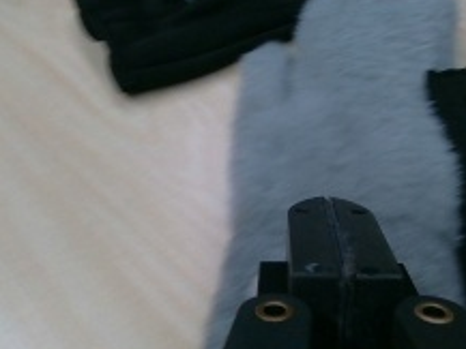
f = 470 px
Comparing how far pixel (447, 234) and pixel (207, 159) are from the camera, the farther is pixel (207, 159).
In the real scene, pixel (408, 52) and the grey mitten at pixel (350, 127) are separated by 5.4 centimeters, point to point.
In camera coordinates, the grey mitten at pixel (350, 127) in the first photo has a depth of 19.1 centimeters.
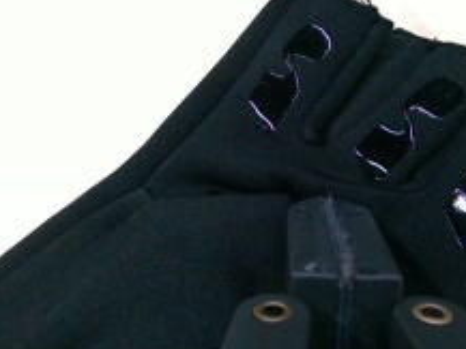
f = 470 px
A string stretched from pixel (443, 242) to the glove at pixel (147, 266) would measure 6.1 centimeters.
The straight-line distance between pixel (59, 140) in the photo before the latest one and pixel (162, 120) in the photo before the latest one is 4.7 centimeters.
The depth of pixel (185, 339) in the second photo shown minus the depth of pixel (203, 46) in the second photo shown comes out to -5.9 centimeters.
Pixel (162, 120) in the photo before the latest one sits 22.7 centimeters from the camera.
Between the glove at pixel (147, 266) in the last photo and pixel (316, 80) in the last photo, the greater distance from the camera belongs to pixel (316, 80) in the last photo.
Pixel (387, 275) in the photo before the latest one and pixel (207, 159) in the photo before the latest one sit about 14.3 centimeters from each other.
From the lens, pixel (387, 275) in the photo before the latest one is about 7.5 centimeters away.
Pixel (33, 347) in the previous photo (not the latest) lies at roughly 16.8 centimeters from the camera.
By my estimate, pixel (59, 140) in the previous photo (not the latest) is 22.4 centimeters from the camera.
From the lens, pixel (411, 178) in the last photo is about 9.9 centimeters away.
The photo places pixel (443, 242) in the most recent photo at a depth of 9.0 centimeters.
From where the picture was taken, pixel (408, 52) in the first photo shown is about 21.3 centimeters away.
